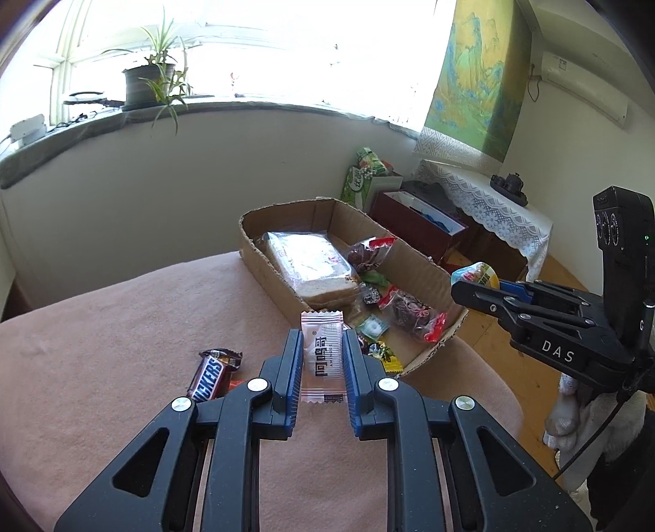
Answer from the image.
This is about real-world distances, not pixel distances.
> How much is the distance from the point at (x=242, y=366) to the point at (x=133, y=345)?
12.1 centimeters
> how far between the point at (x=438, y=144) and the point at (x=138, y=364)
132.6 centimeters
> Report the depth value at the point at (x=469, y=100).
94.3 centimeters
